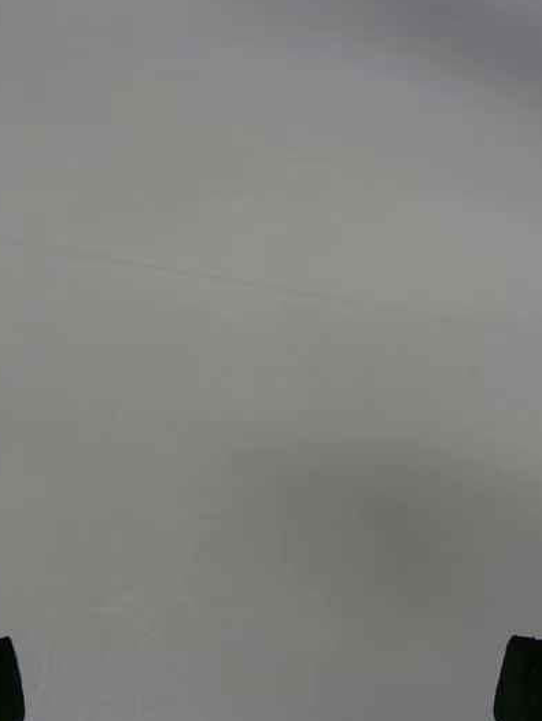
Which object, the surface at (533, 103) or the surface at (361, 450), has more distance to the camera?
Answer:
The surface at (533, 103).
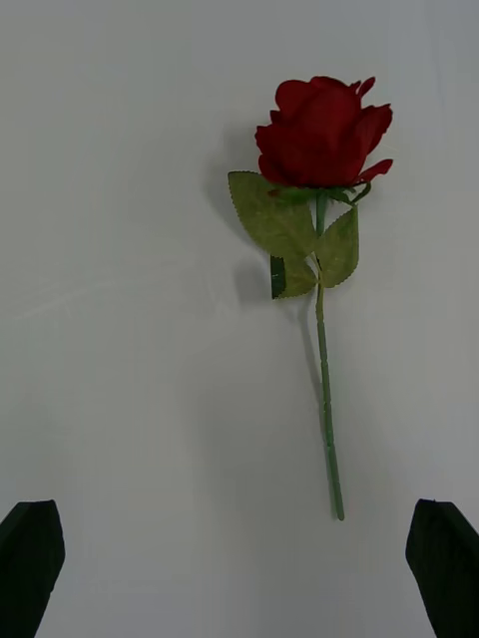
Which object, the surface at (248, 620) or the surface at (271, 194), has more distance to the camera?
Answer:
The surface at (248, 620).
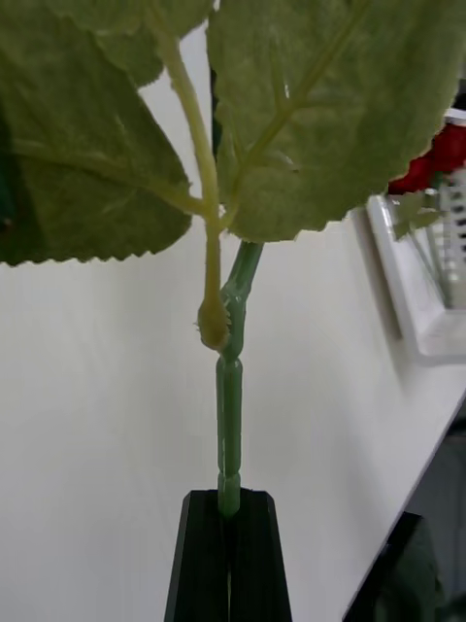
Which object, the surface at (418, 186) or the surface at (70, 266), has more distance to the camera?
Answer:
The surface at (418, 186).
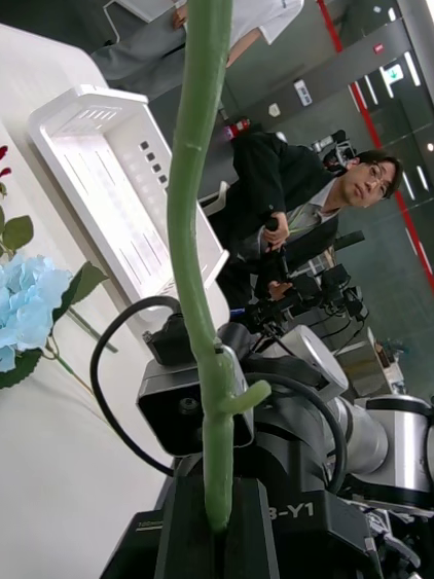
Which object, the surface at (39, 473) or the surface at (353, 57), has more distance to the camera?
Answer:
The surface at (353, 57).
